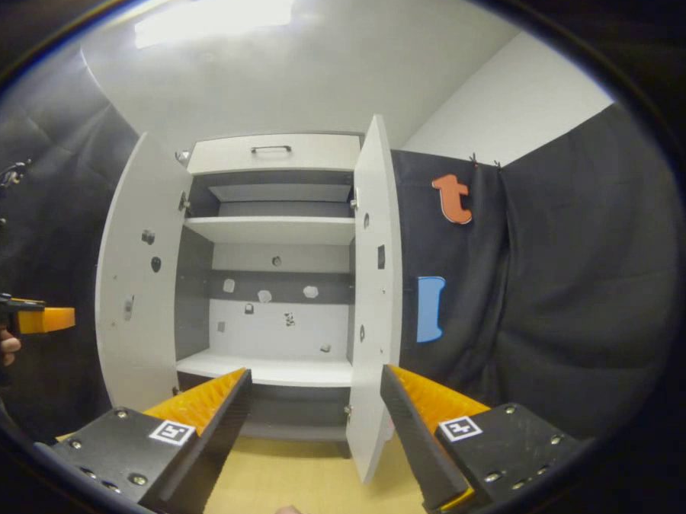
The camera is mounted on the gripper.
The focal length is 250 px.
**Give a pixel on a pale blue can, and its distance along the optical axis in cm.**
pale blue can not found

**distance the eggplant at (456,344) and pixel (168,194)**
not in the image

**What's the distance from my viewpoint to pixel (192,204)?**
62.0 cm

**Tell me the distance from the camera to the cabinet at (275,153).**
63.6 cm

